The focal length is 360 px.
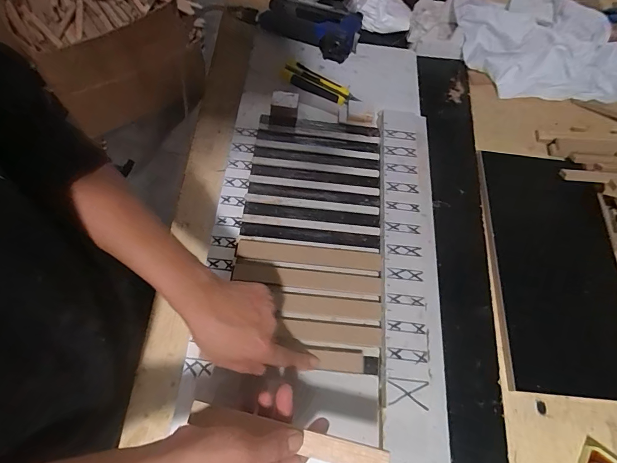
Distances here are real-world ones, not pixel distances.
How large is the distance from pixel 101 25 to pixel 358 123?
109.2cm

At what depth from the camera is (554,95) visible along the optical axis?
2.104ft

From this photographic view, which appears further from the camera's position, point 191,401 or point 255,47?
point 255,47

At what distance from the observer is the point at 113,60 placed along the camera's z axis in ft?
4.244

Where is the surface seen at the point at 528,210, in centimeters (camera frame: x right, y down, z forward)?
(33.3, -3.3, 54.1)

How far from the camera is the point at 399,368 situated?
0.394 metres

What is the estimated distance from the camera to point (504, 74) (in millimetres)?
640

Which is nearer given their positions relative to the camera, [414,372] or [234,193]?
[414,372]

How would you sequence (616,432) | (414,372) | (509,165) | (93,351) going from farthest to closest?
(509,165)
(616,432)
(414,372)
(93,351)

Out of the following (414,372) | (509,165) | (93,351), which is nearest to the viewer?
(93,351)

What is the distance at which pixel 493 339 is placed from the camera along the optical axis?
1.527ft

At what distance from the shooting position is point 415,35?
648mm

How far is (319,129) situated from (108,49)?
114.6cm

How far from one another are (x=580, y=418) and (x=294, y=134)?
1.720 feet

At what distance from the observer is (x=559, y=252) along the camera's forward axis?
1.705 feet

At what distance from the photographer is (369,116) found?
1.808 feet

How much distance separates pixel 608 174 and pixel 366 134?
375 millimetres

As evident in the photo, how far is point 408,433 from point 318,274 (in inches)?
7.81

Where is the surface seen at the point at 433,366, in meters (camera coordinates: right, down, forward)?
(0.139, 0.151, 0.399)

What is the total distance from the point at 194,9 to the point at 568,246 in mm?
1486

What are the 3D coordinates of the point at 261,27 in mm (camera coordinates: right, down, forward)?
(-85, -372, 650)

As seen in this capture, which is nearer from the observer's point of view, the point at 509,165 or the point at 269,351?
the point at 269,351

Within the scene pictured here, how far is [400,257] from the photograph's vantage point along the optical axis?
1.471ft
